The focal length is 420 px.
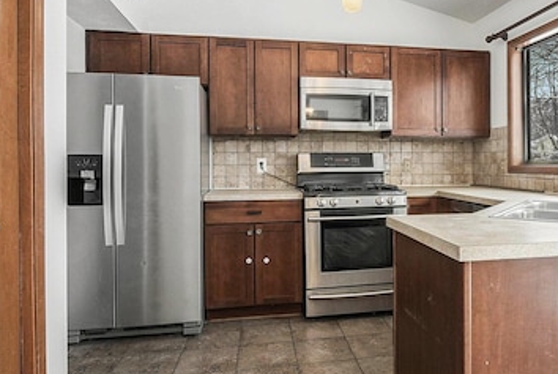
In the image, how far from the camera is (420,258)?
1405mm

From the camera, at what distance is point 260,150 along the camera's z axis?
3920 millimetres

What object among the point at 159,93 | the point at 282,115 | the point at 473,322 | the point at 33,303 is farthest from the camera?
the point at 282,115

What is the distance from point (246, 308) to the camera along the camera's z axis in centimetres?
339

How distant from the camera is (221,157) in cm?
393

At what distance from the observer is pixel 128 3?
11.8 ft

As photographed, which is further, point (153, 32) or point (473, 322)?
point (153, 32)

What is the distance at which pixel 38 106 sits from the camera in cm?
194

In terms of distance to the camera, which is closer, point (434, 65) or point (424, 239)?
point (424, 239)

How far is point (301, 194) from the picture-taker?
10.9 feet

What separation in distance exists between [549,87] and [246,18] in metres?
2.68

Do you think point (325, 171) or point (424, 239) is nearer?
point (424, 239)

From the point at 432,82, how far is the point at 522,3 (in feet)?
3.18

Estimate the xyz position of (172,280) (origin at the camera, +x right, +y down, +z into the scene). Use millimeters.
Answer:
(-689, 625, 3091)

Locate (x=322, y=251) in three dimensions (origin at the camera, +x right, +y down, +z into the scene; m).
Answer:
(0.36, 0.49, 3.25)

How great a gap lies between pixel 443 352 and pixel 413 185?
296 cm

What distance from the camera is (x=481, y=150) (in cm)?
389

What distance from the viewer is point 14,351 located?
190 centimetres

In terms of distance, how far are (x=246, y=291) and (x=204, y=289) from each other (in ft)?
1.01

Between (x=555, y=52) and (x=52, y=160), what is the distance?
3.35m

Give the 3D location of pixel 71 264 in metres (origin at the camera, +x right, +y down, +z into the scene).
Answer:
(-1.32, 0.50, 3.09)

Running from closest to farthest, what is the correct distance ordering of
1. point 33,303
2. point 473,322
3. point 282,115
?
point 473,322 < point 33,303 < point 282,115

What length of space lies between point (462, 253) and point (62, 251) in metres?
1.86
